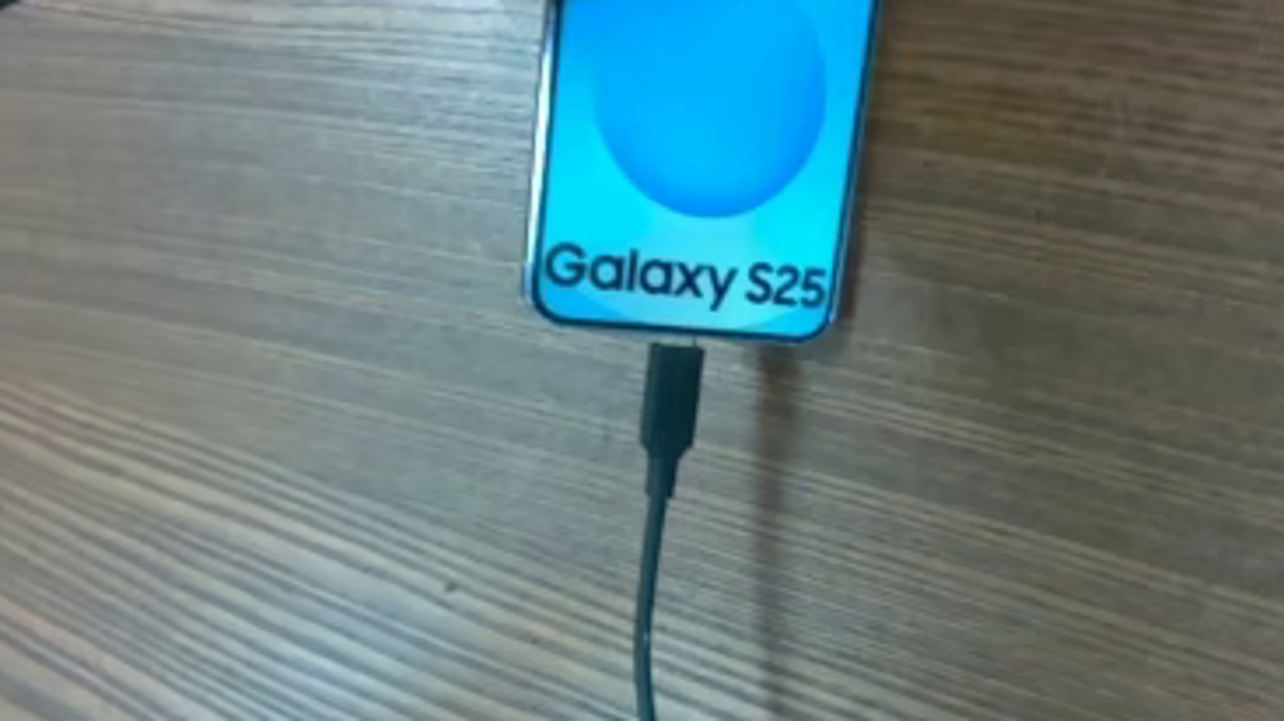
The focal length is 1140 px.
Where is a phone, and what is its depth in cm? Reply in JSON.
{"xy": [704, 75], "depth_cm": 25.3}
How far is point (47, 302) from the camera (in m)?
0.37
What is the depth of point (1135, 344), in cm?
23.4
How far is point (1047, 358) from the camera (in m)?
0.24
